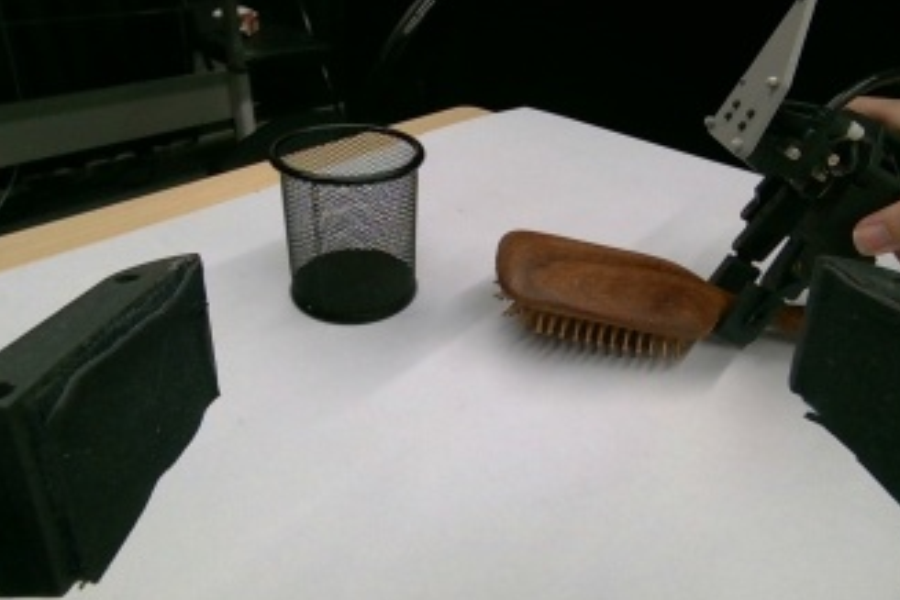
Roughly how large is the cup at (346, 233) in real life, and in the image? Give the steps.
Real size ≈ 12.8 cm
Opposite edges: (346, 125), (346, 323)
Apparent size = 323 - 125 = 198 px
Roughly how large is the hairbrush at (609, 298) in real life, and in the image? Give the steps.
Real size ≈ 12.6 cm
Opposite edges: (500, 276), (716, 321)
Apparent size = √((716 - 500)² + (321 - 276)²) = 221 px
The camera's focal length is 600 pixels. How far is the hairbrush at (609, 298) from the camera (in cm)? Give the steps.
Distance from the camera = focal length · real size / apparent size = 600 · 12.6 / 221 = 34.2 cm
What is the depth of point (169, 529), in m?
0.248
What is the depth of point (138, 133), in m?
1.693
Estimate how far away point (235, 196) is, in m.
0.548
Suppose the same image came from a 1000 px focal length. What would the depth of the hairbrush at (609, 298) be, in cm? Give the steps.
Distance from the camera = focal length · real size / apparent size = 1000 · 12.6 / 221 = 57.0 cm
